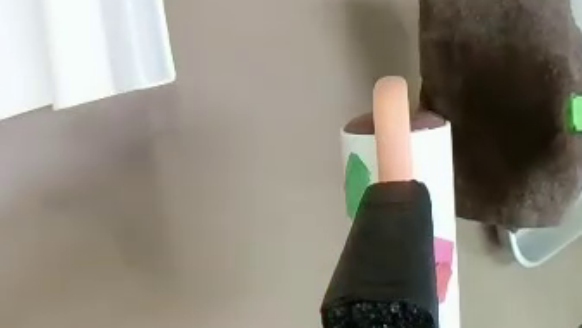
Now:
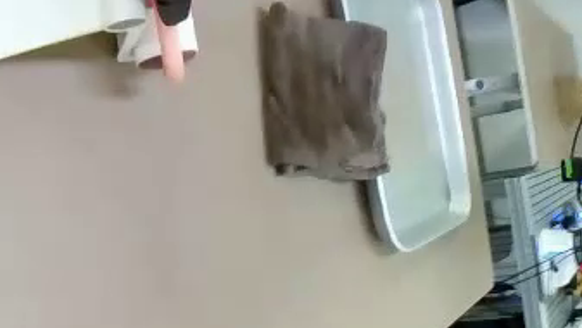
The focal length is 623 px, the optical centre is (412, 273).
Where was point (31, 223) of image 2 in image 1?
[21, 326]
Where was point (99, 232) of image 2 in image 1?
[112, 317]
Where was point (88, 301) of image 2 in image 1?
out of view
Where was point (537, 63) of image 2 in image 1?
out of view
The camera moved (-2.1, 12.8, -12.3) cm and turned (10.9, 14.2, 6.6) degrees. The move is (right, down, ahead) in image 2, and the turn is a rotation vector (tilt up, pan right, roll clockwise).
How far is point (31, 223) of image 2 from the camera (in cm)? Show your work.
Match in image 1: (21, 326)
Lens distortion: too large to triangulate
Depth: about 32.6 cm
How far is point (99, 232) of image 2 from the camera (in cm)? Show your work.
Match in image 1: (112, 317)
Lens distortion: too large to triangulate
Depth: about 37.4 cm
